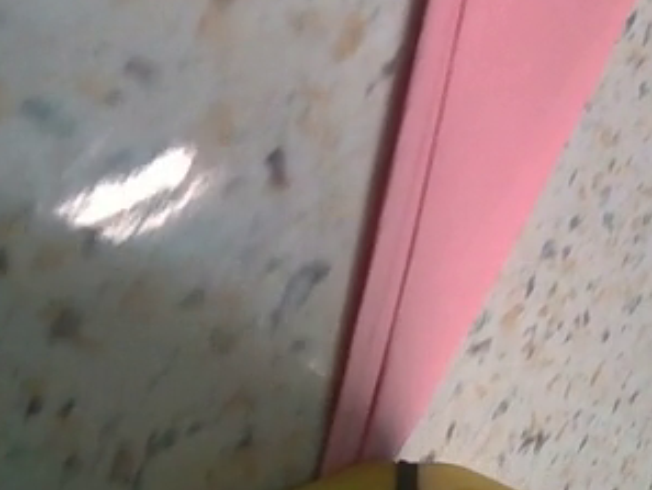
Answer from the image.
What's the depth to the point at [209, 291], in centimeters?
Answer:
About 6.9 cm
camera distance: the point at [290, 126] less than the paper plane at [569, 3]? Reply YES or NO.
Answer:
YES
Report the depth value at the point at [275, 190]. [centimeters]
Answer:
About 7.0 cm
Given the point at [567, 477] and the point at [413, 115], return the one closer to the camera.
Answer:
The point at [413, 115]
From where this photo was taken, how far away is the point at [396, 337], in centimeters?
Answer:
About 8.8 cm
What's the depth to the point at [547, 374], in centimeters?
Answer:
About 11.8 cm
